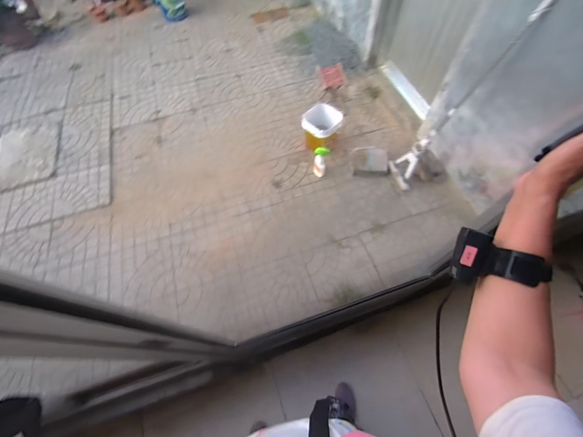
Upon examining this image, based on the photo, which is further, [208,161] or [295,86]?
[295,86]

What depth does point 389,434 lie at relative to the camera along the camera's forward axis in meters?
1.091

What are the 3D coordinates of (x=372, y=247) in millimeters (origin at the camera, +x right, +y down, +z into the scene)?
(517, 185, 1702)

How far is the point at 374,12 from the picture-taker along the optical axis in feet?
7.120

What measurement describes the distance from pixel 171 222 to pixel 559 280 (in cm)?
240.4

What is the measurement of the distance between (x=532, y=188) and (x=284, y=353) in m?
1.202

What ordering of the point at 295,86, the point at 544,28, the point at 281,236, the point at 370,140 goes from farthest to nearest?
the point at 295,86 → the point at 370,140 → the point at 281,236 → the point at 544,28

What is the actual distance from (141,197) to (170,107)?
967mm

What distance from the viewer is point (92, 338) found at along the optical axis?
378mm

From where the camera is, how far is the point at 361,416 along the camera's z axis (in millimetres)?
1140

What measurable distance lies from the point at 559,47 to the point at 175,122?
2465 mm

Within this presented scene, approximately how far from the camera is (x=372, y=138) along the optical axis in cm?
209.9

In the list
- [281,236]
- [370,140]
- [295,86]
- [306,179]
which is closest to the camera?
[281,236]

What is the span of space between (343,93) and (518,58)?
1.229 metres

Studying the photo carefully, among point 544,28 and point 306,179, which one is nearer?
point 544,28

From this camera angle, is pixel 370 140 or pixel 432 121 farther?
pixel 370 140

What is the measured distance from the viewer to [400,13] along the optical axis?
210.1cm

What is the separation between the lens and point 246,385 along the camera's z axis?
1.249 m

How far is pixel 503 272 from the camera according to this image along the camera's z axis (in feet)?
1.042

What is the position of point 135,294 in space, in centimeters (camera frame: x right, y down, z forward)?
(-95.2, 46.4, 163.2)

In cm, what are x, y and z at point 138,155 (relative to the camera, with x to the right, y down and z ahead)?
(-122.7, -50.3, 214.4)

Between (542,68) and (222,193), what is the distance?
1.888 m

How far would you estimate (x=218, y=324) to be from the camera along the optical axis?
1.528 m
